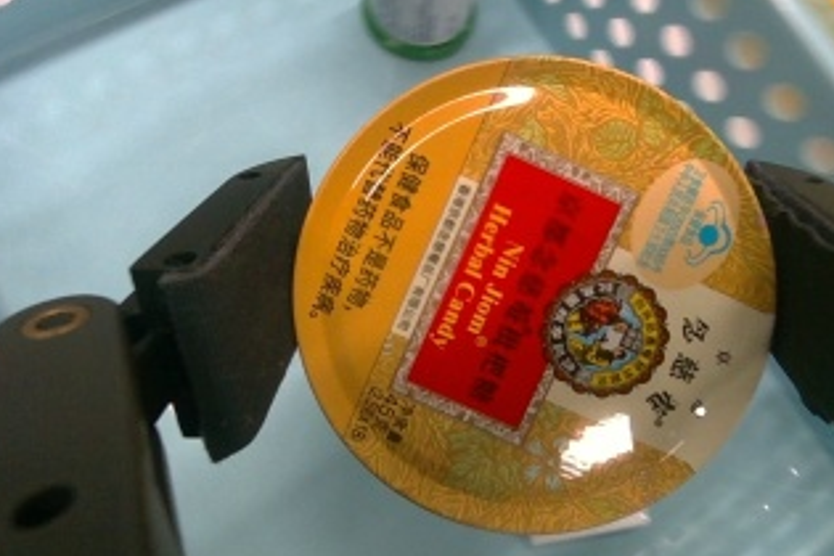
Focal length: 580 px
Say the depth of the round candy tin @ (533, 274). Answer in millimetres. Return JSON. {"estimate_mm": 75}
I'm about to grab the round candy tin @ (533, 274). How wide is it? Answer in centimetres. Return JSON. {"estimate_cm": 6.4}
